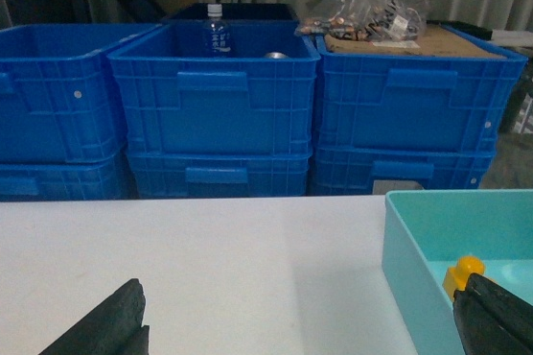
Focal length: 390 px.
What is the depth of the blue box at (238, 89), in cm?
59.1
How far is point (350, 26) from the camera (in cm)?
76.8
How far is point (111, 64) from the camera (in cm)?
56.5
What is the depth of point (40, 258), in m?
0.496
